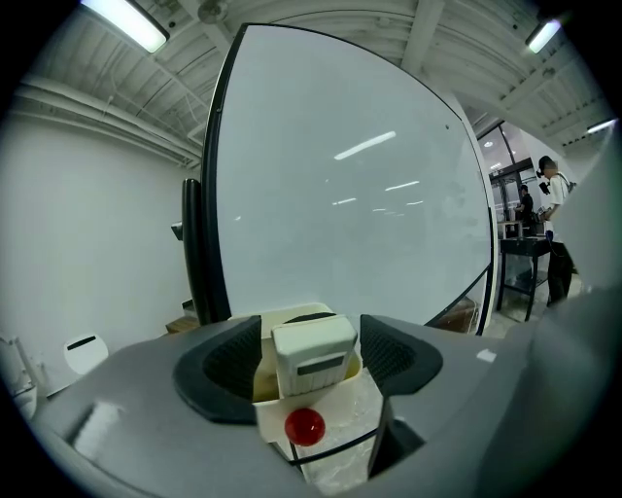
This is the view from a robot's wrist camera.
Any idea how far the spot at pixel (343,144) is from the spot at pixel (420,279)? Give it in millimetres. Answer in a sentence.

In the real scene, the spot at pixel (343,144) and the spot at pixel (420,279) are separated by 298 mm, point to point.

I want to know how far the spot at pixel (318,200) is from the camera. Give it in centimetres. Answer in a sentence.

From where the picture was taken, the spot at pixel (318,200) is about 19.4 cm away.

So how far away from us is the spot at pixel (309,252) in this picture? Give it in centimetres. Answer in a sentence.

The distance from the camera to the spot at pixel (309,252) is 19.1 cm.

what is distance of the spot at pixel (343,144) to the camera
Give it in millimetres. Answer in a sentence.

The spot at pixel (343,144) lies at roughly 206 mm from the camera.

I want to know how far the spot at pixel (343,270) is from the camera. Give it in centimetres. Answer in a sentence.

Seen from the camera, the spot at pixel (343,270) lies at a depth of 20.6 cm.

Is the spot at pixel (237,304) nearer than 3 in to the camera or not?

Nope

